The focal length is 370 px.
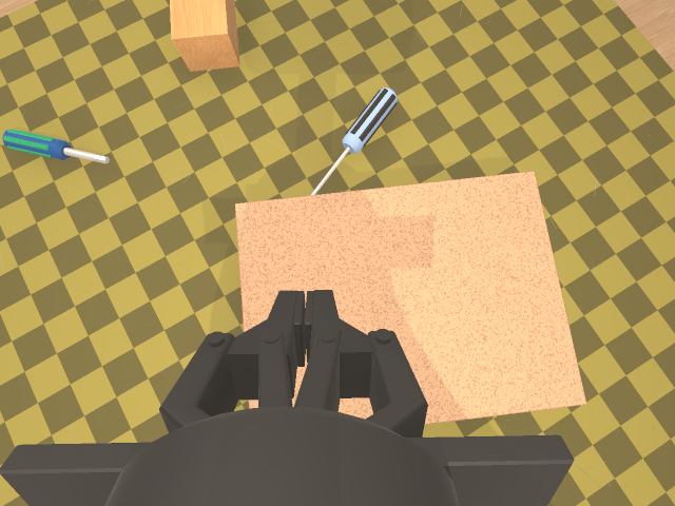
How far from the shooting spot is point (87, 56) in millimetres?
381

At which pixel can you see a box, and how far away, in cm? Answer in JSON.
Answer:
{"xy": [427, 286], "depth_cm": 26.2}

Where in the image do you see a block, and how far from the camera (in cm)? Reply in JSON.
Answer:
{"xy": [205, 33], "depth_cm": 33.6}

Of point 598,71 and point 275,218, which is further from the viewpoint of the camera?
point 598,71

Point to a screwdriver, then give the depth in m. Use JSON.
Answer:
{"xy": [365, 125], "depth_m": 0.346}

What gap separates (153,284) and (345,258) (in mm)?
192

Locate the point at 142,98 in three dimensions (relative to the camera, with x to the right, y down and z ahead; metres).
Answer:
(-0.197, -0.156, 0.373)

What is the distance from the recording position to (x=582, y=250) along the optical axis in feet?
1.135

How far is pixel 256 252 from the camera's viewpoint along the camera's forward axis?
10.47 inches

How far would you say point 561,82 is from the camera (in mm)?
378

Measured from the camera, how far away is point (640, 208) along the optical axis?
35.4 centimetres

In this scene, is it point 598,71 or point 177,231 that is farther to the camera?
point 598,71

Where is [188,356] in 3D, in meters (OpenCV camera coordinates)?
(-0.133, 0.092, 0.327)

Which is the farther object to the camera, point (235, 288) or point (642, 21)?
point (642, 21)

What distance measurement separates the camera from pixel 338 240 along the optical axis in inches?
10.54

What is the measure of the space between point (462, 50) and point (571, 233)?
21.6cm

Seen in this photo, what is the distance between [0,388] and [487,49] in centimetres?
56.4

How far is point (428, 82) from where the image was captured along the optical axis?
0.377 m

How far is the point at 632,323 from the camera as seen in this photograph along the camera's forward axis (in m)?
0.334

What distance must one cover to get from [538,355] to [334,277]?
5.91 inches
